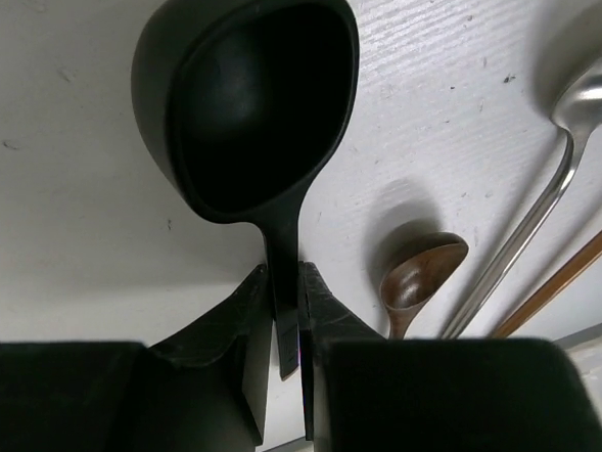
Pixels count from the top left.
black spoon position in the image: 245,88
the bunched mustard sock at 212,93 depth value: Not in the image.
